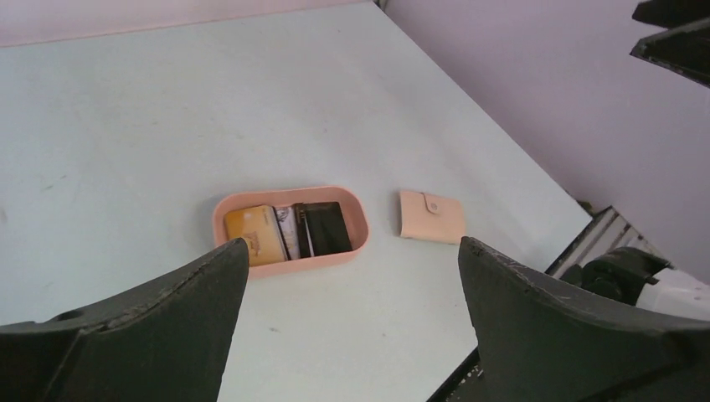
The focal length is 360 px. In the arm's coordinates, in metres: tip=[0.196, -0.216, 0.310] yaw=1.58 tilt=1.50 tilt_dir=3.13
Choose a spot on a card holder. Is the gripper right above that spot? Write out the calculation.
Card holder: at (432, 213)
Where the gripper would land: (269, 374)
Offset right in the image: about 0.208 m
Offset up in the image: about 0.227 m
Image right, in the arm's axes = (cos(yaw), sin(yaw)) = (cos(1.58), sin(1.58)) = (-0.009, 1.000)
Image up, in the arm's axes = (-sin(yaw), cos(yaw)) = (-1.000, -0.009)
Move = offset right * image right + offset up * image up = 0.208 * (-0.009, 1.000) + 0.227 * (-1.000, -0.009) = (-0.229, 0.206) m
New position = tip + move = (0.196, -0.216) + (-0.229, 0.206) = (-0.033, -0.010) m
Distance to move = sqrt((-0.229)^2 + 0.206^2) = 0.308 m
Lined up (within 0.02 m)? 0.308 >= 0.02, so no
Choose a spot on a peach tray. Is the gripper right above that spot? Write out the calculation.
Peach tray: at (316, 194)
Where the gripper would land: (269, 374)
Offset right in the image: about 0.030 m
Offset up in the image: about 0.220 m
Image right, in the arm's axes = (cos(yaw), sin(yaw)) = (cos(1.58), sin(1.58)) = (-0.009, 1.000)
Image up, in the arm's axes = (-sin(yaw), cos(yaw)) = (-1.000, -0.009)
Move = offset right * image right + offset up * image up = 0.030 * (-0.009, 1.000) + 0.220 * (-1.000, -0.009) = (-0.220, 0.028) m
New position = tip + move = (0.196, -0.216) + (-0.220, 0.028) = (-0.024, -0.188) m
Distance to move = sqrt((-0.220)^2 + 0.028^2) = 0.222 m
Lined up (within 0.02 m)? 0.222 >= 0.02, so no
